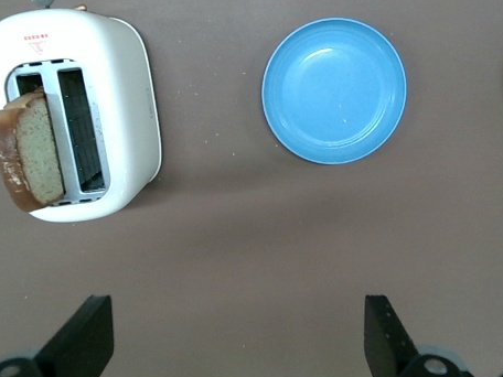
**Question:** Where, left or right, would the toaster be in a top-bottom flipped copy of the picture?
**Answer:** left

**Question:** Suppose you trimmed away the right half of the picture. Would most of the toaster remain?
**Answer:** yes

